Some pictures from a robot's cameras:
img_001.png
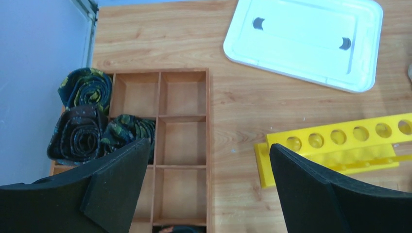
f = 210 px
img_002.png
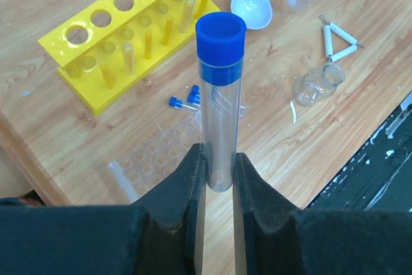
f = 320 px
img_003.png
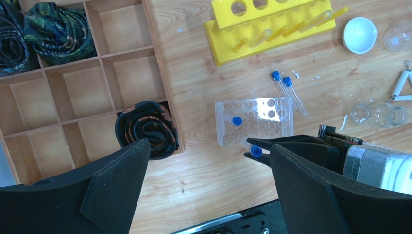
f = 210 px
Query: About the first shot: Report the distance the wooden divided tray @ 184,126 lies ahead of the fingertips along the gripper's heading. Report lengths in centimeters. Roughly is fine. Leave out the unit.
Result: 16
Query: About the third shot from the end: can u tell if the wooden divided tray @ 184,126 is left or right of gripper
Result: left
